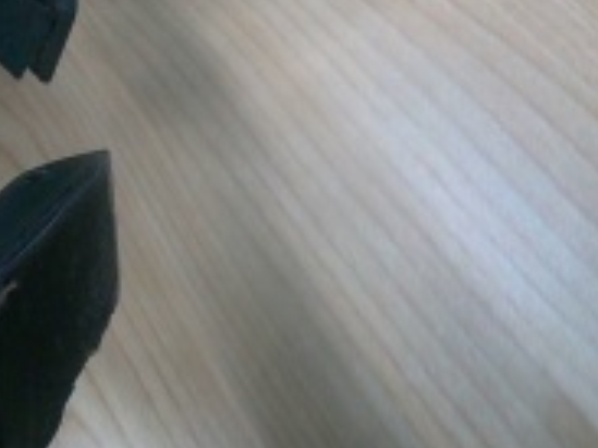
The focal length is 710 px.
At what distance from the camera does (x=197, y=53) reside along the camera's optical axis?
7.17 inches

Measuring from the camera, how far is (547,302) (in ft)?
0.45

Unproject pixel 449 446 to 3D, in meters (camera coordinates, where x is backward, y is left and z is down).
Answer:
(-0.127, -0.026, 0.039)

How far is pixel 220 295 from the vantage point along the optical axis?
14.8 centimetres

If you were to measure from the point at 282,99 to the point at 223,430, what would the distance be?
7.8 centimetres

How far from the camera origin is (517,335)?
0.13 m

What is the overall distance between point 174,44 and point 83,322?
0.384 ft

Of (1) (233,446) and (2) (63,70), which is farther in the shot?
(2) (63,70)

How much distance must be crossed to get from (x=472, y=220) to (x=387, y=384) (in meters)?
0.04

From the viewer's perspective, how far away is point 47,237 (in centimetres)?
7.4

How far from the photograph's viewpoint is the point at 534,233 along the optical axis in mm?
143

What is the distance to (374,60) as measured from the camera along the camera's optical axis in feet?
0.56

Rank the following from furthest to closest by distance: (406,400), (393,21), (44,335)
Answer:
(393,21) → (406,400) → (44,335)

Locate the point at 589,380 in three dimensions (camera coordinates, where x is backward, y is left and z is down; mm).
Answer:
(-128, -52, 28)

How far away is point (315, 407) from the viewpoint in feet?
0.44

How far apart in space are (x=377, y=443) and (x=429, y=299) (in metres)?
0.03

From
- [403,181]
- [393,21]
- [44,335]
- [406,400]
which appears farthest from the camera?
[393,21]

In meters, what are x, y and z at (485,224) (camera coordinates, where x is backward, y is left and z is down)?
(-0.146, -0.039, 0.000)

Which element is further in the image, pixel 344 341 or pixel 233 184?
pixel 233 184

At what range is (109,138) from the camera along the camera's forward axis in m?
0.17

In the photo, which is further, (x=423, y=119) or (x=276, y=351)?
(x=423, y=119)

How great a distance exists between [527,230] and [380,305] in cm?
3.4
